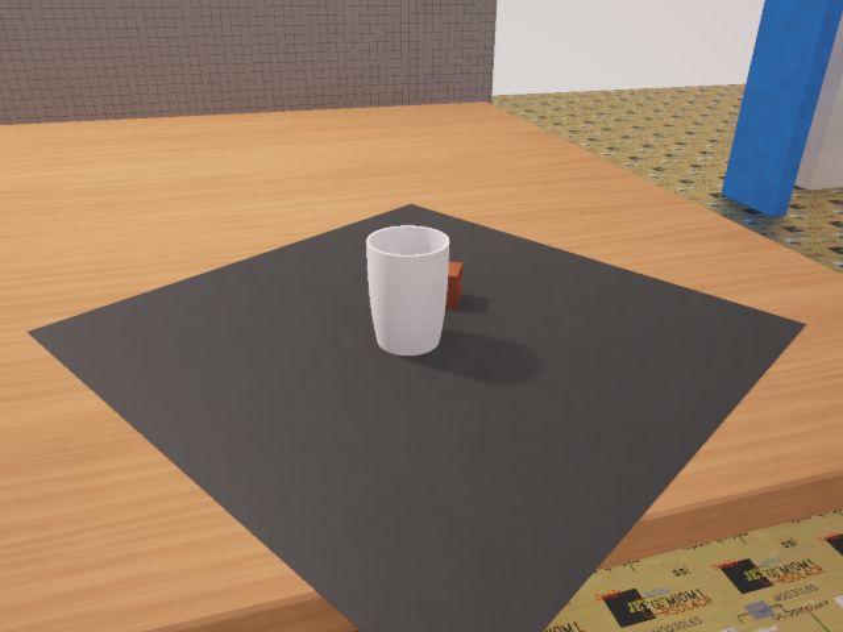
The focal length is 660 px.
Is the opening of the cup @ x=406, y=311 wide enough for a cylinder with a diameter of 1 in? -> yes
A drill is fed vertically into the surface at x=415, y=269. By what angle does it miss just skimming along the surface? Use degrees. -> 0
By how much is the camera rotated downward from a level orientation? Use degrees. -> 28
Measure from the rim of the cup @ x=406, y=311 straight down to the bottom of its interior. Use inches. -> 3
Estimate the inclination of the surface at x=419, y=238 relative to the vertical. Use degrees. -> 0
